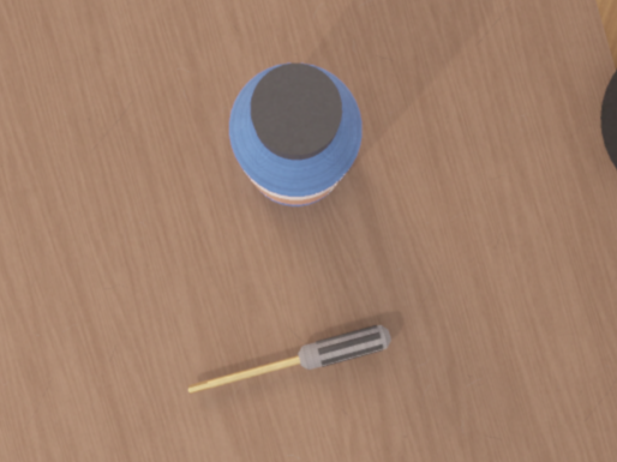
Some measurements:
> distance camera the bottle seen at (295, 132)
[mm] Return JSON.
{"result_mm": 194}
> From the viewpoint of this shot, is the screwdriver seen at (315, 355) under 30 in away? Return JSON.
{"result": true}
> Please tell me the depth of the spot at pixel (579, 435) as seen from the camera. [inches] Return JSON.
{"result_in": 12.2}
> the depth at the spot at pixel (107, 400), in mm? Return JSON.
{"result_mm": 305}
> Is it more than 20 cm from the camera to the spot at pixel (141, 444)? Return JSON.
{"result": true}
